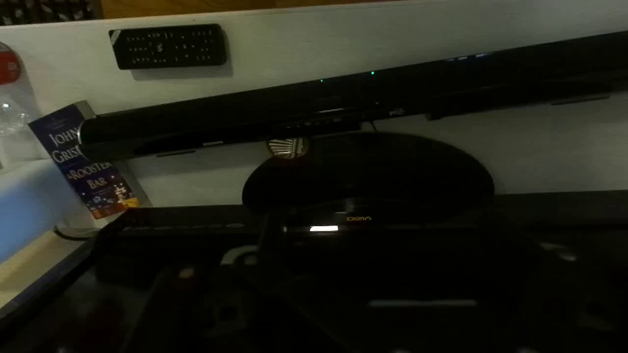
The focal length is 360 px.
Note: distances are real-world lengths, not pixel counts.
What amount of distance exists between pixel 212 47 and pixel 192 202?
0.28m

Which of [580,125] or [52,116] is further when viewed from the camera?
[52,116]

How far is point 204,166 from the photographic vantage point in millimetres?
614

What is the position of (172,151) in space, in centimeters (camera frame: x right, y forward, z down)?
(-21.1, 52.8, -4.0)

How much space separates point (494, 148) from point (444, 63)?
0.16 meters

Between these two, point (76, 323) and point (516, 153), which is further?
point (516, 153)

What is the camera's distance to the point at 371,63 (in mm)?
508

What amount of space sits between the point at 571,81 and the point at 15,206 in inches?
30.86

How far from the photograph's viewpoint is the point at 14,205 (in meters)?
0.55

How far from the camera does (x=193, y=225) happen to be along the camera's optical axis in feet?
1.72

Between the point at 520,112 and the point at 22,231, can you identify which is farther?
the point at 22,231

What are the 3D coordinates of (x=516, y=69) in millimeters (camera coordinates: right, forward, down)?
(244, 439, -133)

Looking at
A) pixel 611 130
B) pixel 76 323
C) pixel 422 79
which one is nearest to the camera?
pixel 76 323

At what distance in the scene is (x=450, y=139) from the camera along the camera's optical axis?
540mm

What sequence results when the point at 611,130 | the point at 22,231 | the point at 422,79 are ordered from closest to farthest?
the point at 422,79 → the point at 611,130 → the point at 22,231

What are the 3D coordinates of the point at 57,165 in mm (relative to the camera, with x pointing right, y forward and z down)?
(-435, 605, -22)

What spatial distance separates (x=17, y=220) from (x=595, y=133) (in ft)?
2.83

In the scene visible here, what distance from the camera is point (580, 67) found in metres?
0.43

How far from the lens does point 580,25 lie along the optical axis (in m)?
0.46

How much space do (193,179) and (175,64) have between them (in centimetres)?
19.9

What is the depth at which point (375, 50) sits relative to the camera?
0.50m

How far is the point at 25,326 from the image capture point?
0.38 metres
